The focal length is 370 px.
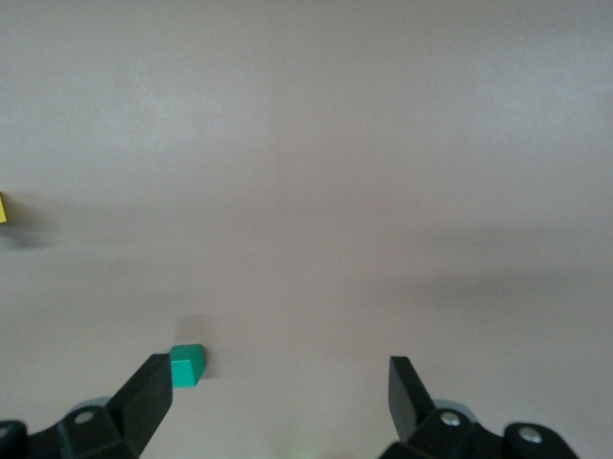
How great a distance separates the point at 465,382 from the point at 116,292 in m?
0.599

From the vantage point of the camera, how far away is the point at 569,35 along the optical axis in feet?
1.643

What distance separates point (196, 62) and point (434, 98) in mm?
342

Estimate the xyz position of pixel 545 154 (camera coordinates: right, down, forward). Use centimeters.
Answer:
(34.4, -11.2, 53.5)

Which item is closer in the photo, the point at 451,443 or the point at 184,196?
the point at 451,443

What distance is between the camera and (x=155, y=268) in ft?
1.950

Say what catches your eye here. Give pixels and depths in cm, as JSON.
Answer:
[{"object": "green cube", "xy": [188, 364], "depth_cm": 57.3}]

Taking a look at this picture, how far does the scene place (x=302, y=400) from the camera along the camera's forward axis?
63.7 centimetres

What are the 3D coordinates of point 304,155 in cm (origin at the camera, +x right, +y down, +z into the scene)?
(-0.7, -11.2, 54.8)

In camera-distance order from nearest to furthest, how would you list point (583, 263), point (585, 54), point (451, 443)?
point (451, 443), point (585, 54), point (583, 263)

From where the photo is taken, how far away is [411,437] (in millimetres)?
101

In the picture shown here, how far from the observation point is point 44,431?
0.344 feet

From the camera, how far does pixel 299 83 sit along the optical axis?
0.527 metres

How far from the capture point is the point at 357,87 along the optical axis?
52.5 centimetres

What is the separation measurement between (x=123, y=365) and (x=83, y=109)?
424 mm

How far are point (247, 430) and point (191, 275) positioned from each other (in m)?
0.301

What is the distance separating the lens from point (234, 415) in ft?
2.128

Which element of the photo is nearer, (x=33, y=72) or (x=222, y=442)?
(x=33, y=72)
